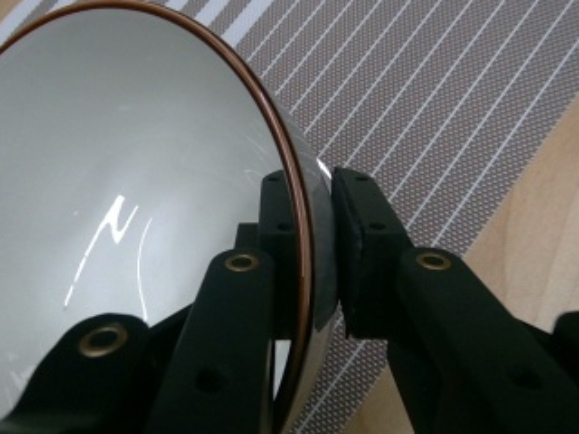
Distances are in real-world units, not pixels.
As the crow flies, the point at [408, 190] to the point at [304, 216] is 4 inches.
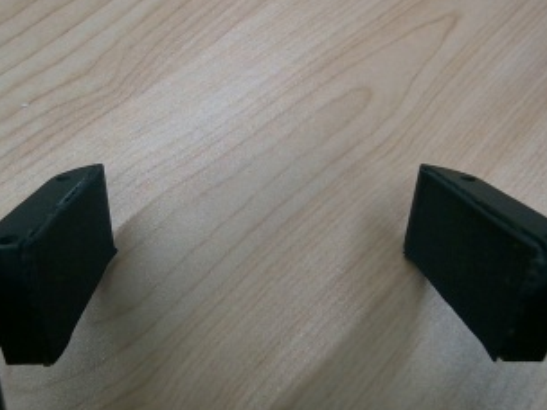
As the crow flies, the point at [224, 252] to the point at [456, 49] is 4 inches.
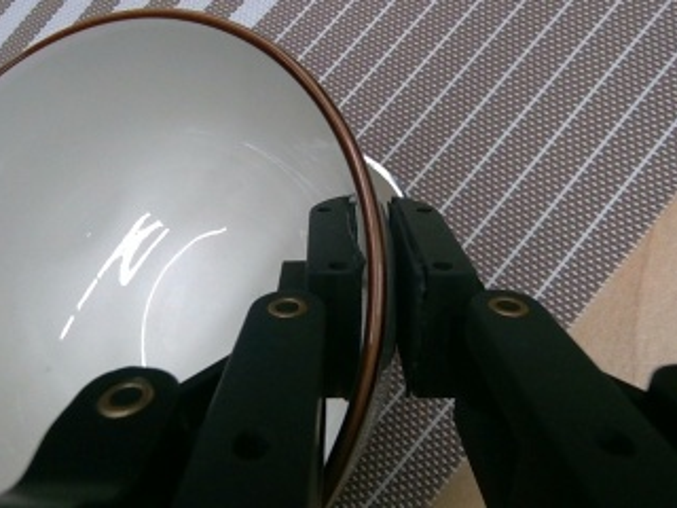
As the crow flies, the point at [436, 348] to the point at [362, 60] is 5 inches.
